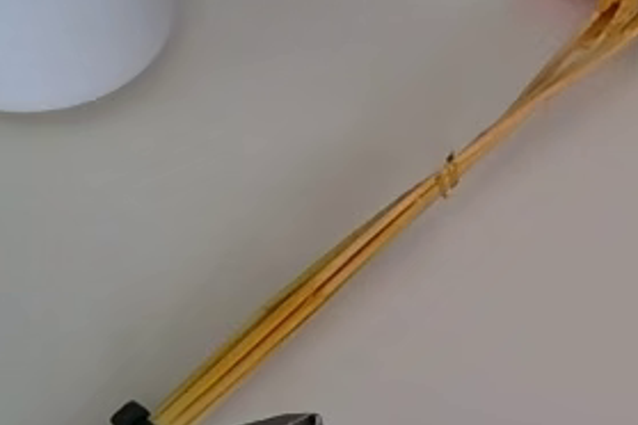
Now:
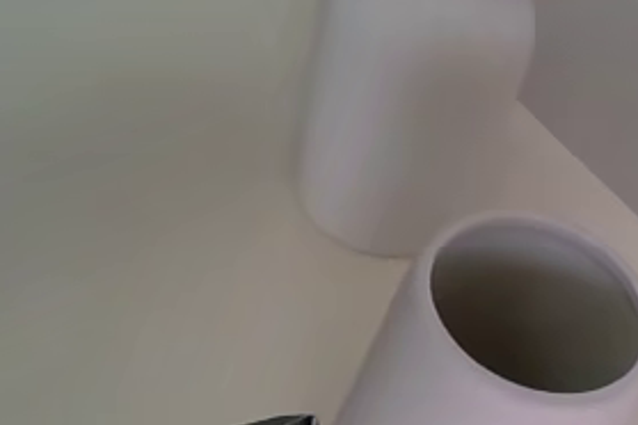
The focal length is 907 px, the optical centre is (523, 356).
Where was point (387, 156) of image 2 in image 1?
out of view
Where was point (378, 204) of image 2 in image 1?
out of view
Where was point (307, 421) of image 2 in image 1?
on the gripper
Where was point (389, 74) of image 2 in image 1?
out of view
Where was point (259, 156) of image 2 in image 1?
out of view
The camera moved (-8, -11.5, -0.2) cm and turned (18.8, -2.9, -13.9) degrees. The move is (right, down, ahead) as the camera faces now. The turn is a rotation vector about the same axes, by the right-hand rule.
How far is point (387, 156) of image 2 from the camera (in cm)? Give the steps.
In image 1: out of view, so can't triangulate
Depth ≈ 33.8 cm
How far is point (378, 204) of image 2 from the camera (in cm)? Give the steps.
In image 1: out of view, so can't triangulate
Depth ≈ 35.6 cm
